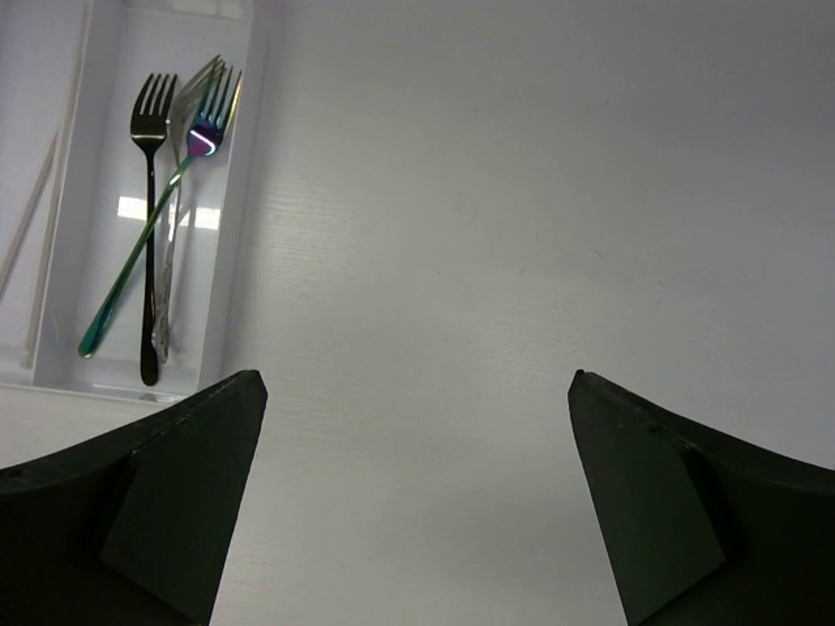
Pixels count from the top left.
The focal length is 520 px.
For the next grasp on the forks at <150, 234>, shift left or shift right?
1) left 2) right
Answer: 1
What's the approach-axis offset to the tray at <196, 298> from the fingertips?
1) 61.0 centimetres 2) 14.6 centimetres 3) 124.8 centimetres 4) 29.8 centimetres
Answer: 2
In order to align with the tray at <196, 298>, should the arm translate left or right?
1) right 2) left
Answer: 2
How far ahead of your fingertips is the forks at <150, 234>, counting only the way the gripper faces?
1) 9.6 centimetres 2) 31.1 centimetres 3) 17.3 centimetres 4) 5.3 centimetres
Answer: 3
